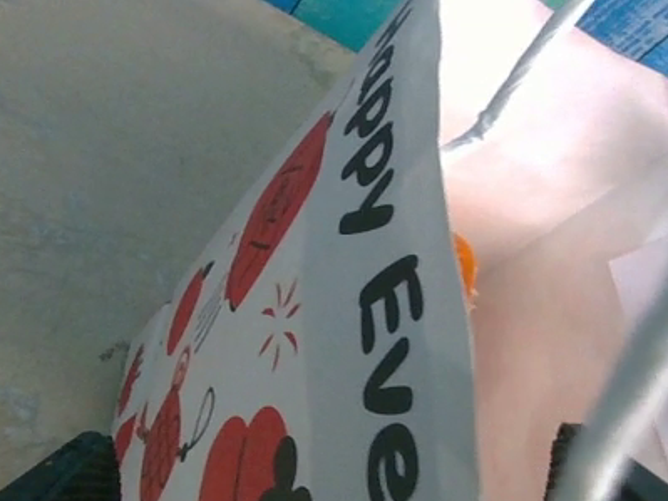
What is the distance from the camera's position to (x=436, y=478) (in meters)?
0.09

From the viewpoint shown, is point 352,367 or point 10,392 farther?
point 10,392

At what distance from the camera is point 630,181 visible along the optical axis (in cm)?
21.8

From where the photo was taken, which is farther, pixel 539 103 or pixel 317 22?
pixel 317 22

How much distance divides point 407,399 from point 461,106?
0.12m

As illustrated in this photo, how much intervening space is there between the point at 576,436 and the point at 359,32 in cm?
54.2

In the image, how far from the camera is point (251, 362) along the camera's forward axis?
15.5 centimetres

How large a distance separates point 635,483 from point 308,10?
1.808ft

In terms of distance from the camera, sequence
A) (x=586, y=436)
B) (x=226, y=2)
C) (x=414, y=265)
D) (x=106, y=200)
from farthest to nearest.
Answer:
(x=226, y=2)
(x=106, y=200)
(x=414, y=265)
(x=586, y=436)

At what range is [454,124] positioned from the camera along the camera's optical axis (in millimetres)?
196

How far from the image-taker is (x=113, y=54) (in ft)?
1.40

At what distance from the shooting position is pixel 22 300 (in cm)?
32.3

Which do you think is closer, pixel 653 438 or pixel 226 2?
pixel 653 438

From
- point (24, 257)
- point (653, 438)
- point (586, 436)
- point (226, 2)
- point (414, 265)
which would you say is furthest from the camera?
point (226, 2)

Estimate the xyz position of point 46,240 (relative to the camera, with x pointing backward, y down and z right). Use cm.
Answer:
(-34.3, -0.5, -15.2)

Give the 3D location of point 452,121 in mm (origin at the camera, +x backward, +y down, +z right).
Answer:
(-194, -38, 35)

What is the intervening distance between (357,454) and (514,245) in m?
0.17

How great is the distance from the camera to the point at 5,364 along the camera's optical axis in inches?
12.01

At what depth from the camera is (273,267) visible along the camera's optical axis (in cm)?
16.3

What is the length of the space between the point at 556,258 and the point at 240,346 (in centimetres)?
13.2

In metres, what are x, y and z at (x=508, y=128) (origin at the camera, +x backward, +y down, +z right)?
(-0.198, -0.037, 0.053)

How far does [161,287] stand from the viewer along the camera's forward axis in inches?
14.47

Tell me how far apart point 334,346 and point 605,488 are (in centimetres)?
5.5
